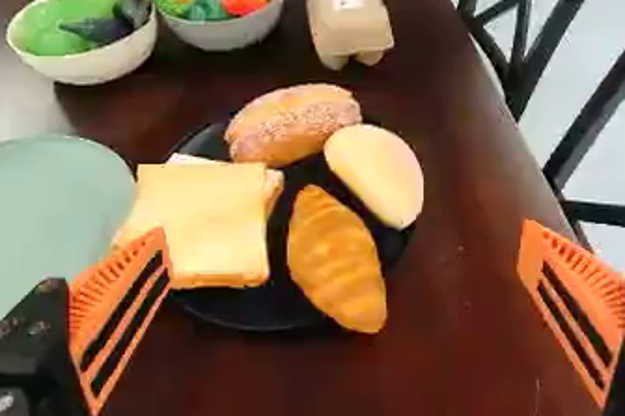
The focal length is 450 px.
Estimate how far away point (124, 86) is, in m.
0.55
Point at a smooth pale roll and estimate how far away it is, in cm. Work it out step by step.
Location: (375, 172)
Endpoints: (342, 128), (420, 211)
Span in the image = √((420 − 342)² + (211 − 128)²) = 114 px
Real span ≈ 10.4 cm
Depth = focal length × real span / span in the image = 450 × 10.4 / 114 = 41.1 cm
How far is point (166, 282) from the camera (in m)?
0.18
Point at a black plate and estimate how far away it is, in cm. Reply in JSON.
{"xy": [245, 308], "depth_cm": 34.8}
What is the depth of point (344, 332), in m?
0.34
